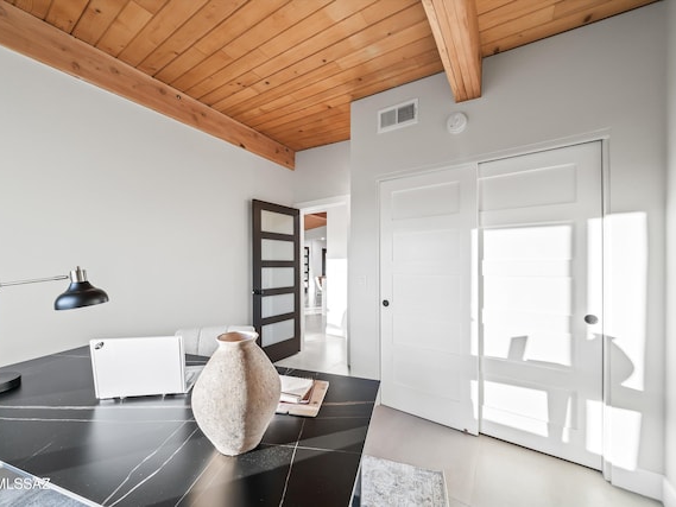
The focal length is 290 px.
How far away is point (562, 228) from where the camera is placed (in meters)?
1.93

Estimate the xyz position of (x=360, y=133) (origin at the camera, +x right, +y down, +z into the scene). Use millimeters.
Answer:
(200, -1121, 2707)

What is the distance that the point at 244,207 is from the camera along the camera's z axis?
3220 mm

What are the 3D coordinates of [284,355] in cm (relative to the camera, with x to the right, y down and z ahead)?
(-70, 131, 368)

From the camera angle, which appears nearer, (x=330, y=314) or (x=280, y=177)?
(x=280, y=177)

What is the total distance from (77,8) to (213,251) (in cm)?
191

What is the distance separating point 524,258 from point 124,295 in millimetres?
2935

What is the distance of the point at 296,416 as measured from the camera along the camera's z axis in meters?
1.01

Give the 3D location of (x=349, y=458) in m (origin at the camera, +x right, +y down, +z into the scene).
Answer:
(0.03, 0.57, 0.81)

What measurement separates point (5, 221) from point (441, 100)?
304 centimetres

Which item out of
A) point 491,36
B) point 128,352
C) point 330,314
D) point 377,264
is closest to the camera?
point 128,352

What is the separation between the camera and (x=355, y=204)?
2.72 metres

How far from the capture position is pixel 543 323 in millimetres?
1988

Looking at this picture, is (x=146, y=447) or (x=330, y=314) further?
(x=330, y=314)

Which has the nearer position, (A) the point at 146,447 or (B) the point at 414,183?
(A) the point at 146,447

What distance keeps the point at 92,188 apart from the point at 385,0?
2.28 m

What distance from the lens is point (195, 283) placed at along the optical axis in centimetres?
268

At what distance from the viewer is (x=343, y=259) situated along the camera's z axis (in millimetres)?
5251

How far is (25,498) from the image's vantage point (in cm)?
123

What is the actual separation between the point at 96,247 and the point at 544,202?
312 centimetres

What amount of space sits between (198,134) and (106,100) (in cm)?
76

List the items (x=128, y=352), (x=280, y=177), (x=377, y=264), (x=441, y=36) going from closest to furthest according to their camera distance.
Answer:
(x=128, y=352) < (x=441, y=36) < (x=377, y=264) < (x=280, y=177)

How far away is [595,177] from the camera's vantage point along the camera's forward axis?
1.85 metres
